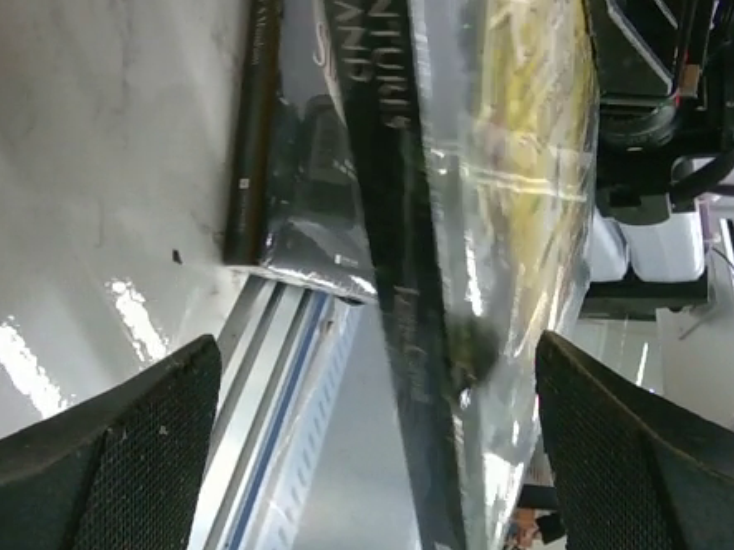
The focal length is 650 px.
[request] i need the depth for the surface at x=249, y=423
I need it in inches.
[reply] I'd say 11.2 inches.
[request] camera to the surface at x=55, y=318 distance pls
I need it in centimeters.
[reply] It's 16.8 centimeters away.
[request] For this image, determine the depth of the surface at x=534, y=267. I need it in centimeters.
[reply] Approximately 16.4 centimeters.
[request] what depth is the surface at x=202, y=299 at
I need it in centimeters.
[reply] Looks like 24.5 centimeters.
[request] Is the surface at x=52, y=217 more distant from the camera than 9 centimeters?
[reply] yes
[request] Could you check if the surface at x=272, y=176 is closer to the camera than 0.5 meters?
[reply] yes
